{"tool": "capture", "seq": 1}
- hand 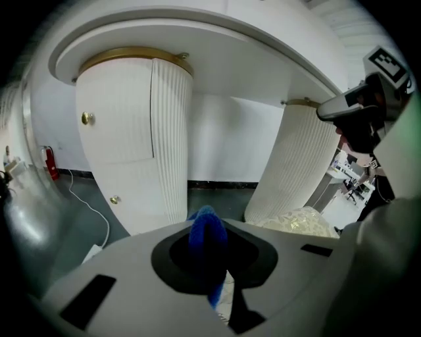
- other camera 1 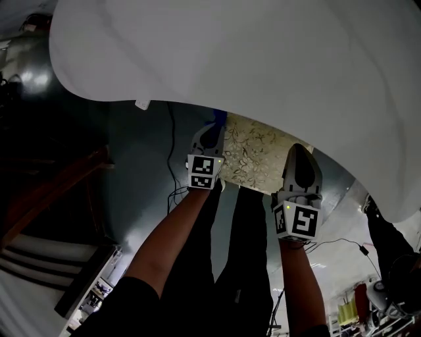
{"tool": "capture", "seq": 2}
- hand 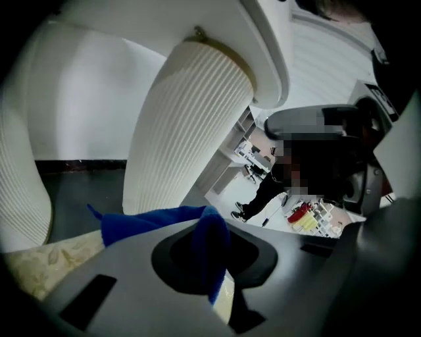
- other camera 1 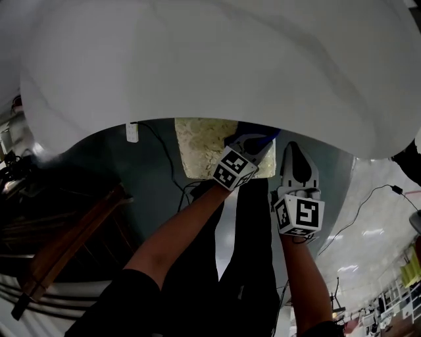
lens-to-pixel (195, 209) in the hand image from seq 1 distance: 689 mm
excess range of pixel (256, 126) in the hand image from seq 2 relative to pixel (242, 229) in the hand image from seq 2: 1382 mm
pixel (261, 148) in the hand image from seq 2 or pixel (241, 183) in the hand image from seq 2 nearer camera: pixel (241, 183) in the hand image from seq 2
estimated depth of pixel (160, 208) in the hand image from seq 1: 314 mm
